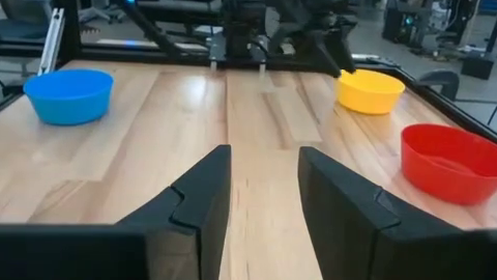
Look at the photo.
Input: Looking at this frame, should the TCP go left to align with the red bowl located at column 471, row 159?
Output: no
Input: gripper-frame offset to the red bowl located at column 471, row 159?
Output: right 11.1 in / down 6.3 in / forward 10.6 in
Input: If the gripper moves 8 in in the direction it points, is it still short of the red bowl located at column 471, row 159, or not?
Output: yes
